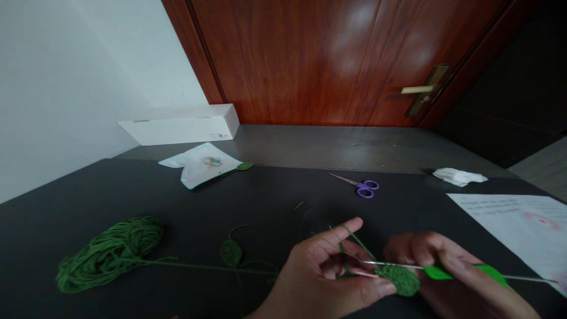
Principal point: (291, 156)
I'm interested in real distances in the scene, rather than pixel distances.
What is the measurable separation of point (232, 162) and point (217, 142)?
224mm

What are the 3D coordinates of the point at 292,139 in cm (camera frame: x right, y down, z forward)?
(0.6, -9.1, 56.4)

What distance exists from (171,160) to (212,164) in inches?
3.85

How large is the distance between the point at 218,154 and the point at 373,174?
0.47m

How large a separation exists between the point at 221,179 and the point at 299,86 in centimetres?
57.4

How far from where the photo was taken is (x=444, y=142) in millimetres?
542

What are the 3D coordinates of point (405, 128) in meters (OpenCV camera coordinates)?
(0.560, -0.185, 0.681)

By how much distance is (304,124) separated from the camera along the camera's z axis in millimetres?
741

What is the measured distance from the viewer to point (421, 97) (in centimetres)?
57.0

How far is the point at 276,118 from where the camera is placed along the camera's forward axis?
728 millimetres

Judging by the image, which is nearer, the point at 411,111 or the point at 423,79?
the point at 423,79

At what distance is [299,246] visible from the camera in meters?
0.14

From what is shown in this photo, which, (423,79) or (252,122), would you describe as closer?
(423,79)

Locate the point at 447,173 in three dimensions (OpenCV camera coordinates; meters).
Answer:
(0.383, 0.054, 0.341)

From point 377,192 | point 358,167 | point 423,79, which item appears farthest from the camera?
point 423,79

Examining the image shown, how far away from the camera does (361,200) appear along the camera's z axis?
299mm

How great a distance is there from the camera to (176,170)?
400 mm

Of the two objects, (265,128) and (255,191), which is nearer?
(255,191)

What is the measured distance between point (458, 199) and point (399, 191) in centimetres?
11.5

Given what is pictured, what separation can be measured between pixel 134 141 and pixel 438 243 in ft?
2.77

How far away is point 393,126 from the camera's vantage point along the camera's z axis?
2.267 feet

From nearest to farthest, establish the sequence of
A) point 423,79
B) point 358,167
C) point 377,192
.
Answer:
point 377,192
point 358,167
point 423,79

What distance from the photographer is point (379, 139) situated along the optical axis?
1.828 feet
